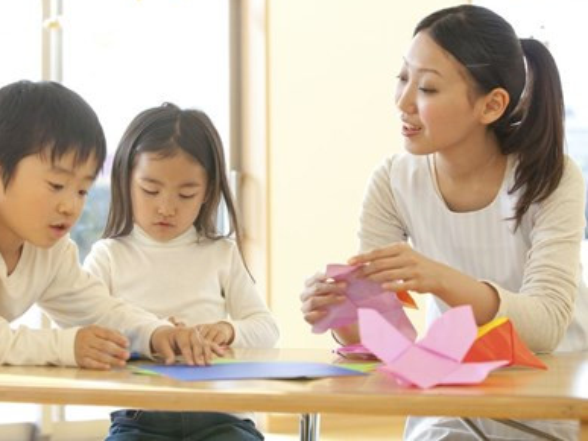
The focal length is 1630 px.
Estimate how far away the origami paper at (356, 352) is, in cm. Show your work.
Opposite edges: (335, 353), (373, 354)
Physical size: about 4.5 cm
Apparent size = sqrt((373 - 335)^2 + (354 - 353)^2) = 38 px
Distance from the camera = focal length * physical size / apparent size = 1630 * 4.5 / 38 = 193.0 cm
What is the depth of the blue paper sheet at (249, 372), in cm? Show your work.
Opposite edges: (135, 370), (362, 372)
Physical size: about 24.4 cm
Apparent size = sqrt((362 - 135)^2 + (372 - 370)^2) = 227 px
Distance from the camera = focal length * physical size / apparent size = 1630 * 24.4 / 227 = 175.2 cm
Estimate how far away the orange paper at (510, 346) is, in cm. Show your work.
Opposite edges: (463, 359), (546, 367)
Physical size: about 9.0 cm
Apparent size = sqrt((546 - 463)^2 + (367 - 359)^2) = 83 px
Distance from the camera = focal length * physical size / apparent size = 1630 * 9.0 / 83 = 176.7 cm
